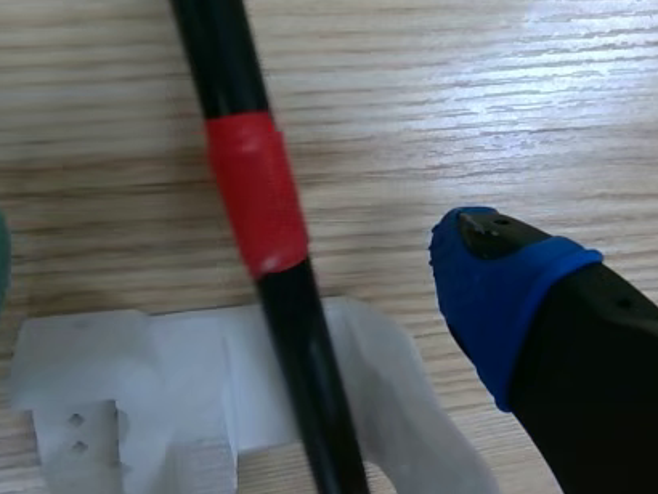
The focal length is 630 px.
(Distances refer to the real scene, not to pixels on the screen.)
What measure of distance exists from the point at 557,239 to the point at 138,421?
0.085 meters

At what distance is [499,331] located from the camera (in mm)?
106

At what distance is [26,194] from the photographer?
0.122 meters

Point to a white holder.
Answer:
(238, 433)

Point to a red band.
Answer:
(255, 193)

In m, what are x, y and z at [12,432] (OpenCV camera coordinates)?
(-0.076, 0.045, 0.147)

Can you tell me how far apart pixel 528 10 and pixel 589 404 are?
0.293 ft

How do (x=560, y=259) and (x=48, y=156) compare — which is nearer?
(x=560, y=259)

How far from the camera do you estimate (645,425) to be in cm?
7.9

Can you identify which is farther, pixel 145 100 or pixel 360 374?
pixel 360 374

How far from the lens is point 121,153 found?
125 millimetres

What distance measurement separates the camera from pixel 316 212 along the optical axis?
146 millimetres

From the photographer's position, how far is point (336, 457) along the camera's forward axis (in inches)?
5.19

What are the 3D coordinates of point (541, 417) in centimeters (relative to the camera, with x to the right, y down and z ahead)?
(3.2, 2.6, 10.1)

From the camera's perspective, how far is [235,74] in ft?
0.328

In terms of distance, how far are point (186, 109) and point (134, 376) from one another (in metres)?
0.055

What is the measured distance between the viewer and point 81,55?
0.114 meters

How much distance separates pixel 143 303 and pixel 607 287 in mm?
97
